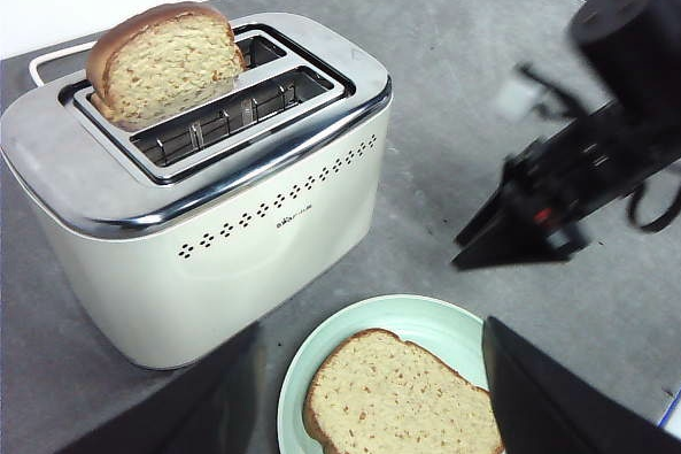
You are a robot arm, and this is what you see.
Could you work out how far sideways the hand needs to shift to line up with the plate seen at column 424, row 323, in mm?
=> 42 mm right, approximately.
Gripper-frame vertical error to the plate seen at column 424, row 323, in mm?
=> Move the gripper 186 mm down.
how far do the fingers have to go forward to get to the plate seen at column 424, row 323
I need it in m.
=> Roughly 0.292 m ahead of the tips.
